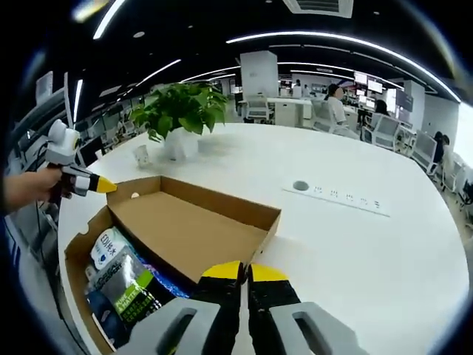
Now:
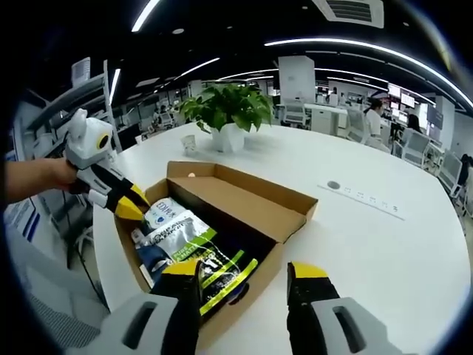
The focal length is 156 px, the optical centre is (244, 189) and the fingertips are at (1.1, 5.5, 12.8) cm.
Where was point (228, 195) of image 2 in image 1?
[175, 215]
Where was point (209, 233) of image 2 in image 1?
[146, 277]
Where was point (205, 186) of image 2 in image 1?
[149, 207]
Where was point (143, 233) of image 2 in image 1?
[95, 270]
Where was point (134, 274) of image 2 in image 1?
[85, 324]
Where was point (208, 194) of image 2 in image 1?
[151, 218]
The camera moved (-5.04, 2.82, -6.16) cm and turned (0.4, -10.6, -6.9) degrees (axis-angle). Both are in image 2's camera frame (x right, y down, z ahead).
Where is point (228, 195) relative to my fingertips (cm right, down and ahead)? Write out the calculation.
Match in image 1: (175, 215)
Lens distortion: too large to triangulate
Depth by eye ≈ 31.6 cm
Right of the camera = (x − centre x) × depth / focal length = (228 − 244) × 31.6 / 156 = -3.2 cm
Down from the camera = (y − centre y) × depth / focal length = (195 − 189) × 31.6 / 156 = 1.2 cm
From the fingertips = (right, down, depth) − fingertips = (-3.2, 1.2, 31.6) − (1.1, 5.5, 12.8) = (-4.3, -4.3, 18.8) cm
Between the fingers? no
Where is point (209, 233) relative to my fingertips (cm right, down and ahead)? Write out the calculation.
Match in image 1: (146, 277)
Lens distortion: too large to triangulate
Depth by eye ≈ 22.1 cm
Right of the camera ≈ -5.2 cm
Down from the camera ≈ 6.5 cm
From the fingertips = (right, down, depth) − fingertips = (-5.2, 6.5, 22.1) − (1.1, 5.5, 12.8) = (-6.3, 1.0, 9.3) cm
Between the fingers? no
